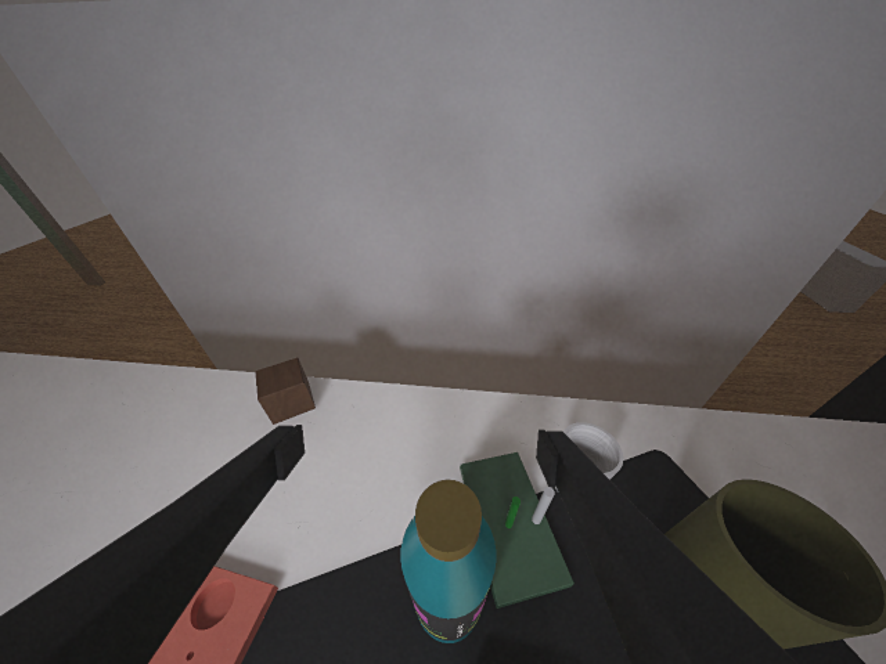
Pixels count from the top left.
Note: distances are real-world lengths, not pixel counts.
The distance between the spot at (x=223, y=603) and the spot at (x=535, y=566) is 0.248 m.
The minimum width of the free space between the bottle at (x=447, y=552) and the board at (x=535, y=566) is 0.008 m.
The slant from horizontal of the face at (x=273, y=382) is 0°.
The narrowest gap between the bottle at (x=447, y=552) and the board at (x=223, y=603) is 0.111 m.
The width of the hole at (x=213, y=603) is 0.030 m.
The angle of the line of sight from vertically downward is 50°.
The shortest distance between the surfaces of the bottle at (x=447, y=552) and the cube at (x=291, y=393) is 0.217 m.
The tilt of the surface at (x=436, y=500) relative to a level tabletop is 0°.
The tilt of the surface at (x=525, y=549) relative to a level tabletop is 0°.
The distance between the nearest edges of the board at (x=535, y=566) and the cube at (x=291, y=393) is 0.193 m.
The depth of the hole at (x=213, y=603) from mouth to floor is 0.009 m.
